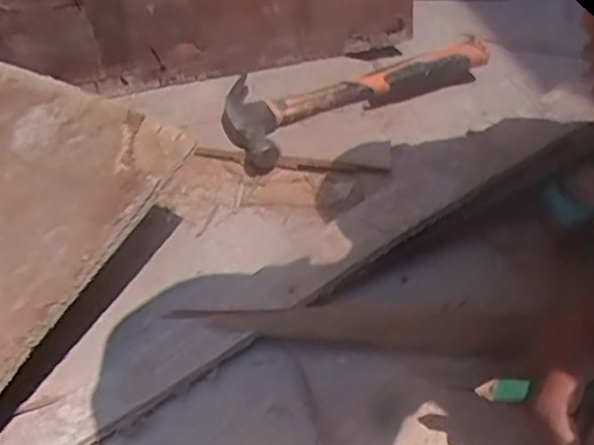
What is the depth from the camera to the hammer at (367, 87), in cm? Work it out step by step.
Opposite edges: (245, 156), (483, 41)
Actual size across the view ≈ 29.6 cm
Size in pixels = sqrt((483 - 245)^2 + (156 - 41)^2) = 264 px
Focal length ≈ 630 px
Distance = focal length * actual size / size in pixels = 630 * 29.6 / 264 = 70.6 cm
